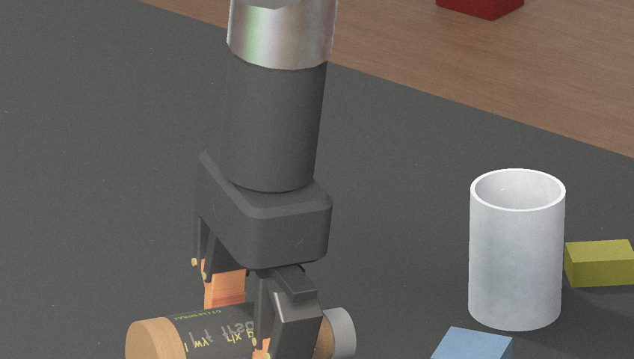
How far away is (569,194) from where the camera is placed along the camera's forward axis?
156.8 centimetres

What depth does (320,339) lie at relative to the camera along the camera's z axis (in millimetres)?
1095

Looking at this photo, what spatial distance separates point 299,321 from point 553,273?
392mm

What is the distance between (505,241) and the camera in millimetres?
1355

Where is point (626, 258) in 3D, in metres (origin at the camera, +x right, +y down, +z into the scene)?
(0.221, 0.056, 1.432)

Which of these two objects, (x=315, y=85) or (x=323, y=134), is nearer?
(x=315, y=85)

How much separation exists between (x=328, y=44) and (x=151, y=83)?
797 millimetres

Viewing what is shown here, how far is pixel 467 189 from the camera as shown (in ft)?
5.180

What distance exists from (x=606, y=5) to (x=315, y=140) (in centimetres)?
314.4

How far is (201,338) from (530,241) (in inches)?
14.16

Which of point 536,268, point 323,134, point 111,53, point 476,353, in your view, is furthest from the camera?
point 111,53

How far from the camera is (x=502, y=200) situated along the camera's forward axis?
1407 millimetres

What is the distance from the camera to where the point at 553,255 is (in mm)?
1369

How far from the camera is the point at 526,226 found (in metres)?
1.348

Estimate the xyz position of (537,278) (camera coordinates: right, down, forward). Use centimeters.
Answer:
(15.1, 6.8, 136.9)

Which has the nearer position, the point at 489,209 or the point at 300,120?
the point at 300,120

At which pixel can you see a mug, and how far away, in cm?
(516, 249), 135.6 cm

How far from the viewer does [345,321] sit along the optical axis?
1110 millimetres
